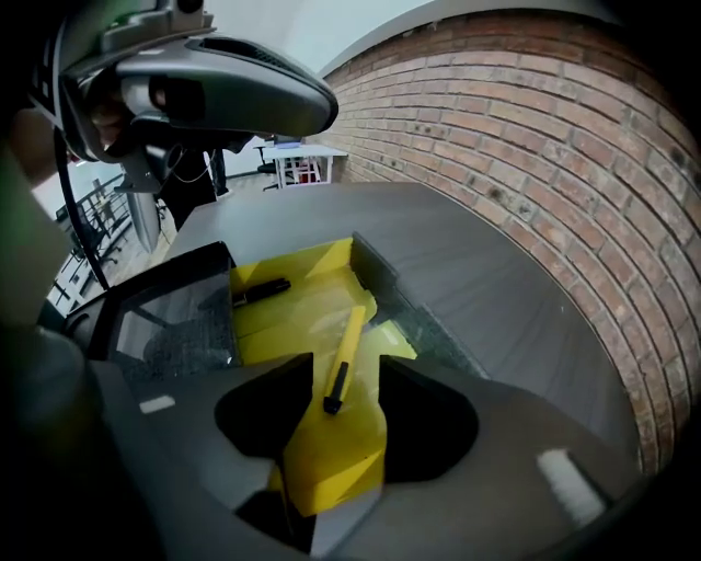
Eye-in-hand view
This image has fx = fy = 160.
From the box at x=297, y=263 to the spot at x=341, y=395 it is 13.7cm.
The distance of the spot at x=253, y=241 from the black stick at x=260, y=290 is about 12.7cm.
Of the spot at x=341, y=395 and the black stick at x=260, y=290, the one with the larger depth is the black stick at x=260, y=290.
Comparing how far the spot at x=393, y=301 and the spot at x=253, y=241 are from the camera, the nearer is the spot at x=393, y=301.
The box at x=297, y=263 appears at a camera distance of 18.1cm.
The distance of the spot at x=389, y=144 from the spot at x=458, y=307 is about 85.3cm.
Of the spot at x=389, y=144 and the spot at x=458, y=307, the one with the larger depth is the spot at x=389, y=144.
